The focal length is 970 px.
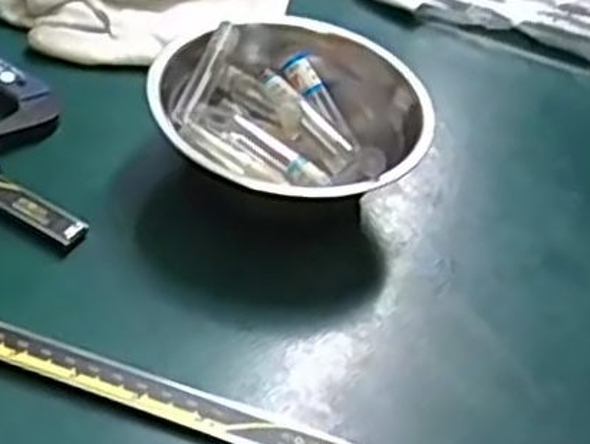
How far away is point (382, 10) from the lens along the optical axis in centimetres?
60.4

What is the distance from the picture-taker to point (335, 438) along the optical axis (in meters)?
0.37

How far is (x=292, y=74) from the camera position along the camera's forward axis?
0.49 meters

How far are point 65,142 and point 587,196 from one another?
0.872 feet

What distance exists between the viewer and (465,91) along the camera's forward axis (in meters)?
0.57

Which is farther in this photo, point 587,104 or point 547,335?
point 587,104

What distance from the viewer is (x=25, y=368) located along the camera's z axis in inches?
14.39

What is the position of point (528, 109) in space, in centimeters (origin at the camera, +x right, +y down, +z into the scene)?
(13.2, -6.4, 56.5)

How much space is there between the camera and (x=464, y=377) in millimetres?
404

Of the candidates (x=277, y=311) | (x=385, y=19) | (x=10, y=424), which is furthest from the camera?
(x=385, y=19)

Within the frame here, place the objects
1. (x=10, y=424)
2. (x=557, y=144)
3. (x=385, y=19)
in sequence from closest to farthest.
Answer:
(x=10, y=424)
(x=557, y=144)
(x=385, y=19)

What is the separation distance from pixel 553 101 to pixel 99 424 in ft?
1.12

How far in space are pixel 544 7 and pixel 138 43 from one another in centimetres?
27.0

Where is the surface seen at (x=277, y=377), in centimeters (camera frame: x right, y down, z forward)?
(-0.7, 6.3, 39.6)

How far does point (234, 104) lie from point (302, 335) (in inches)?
4.86

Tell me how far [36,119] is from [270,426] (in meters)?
0.20

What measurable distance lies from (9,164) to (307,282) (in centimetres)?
16.4

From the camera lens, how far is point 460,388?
40.0cm

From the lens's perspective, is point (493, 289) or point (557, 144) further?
point (557, 144)

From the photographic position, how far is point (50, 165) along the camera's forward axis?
1.537ft

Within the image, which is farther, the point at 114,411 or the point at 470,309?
the point at 470,309

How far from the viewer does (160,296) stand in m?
0.42

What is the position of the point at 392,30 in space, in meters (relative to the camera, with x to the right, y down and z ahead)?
(0.059, -0.117, 0.601)
